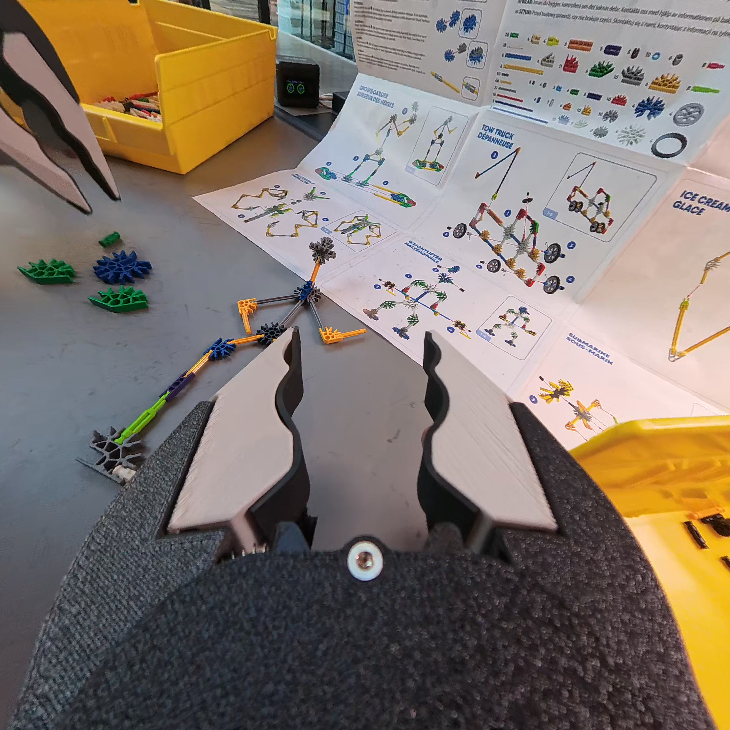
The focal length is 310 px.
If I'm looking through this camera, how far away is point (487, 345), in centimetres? Approximately 25.7 cm.
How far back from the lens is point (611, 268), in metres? Approximately 0.272 m.
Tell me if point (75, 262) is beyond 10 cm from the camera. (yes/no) Yes.
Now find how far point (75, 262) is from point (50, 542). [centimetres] Approximately 21.7 cm.
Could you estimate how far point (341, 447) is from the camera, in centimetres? Approximately 18.7 cm.
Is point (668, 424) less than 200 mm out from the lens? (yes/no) Yes.
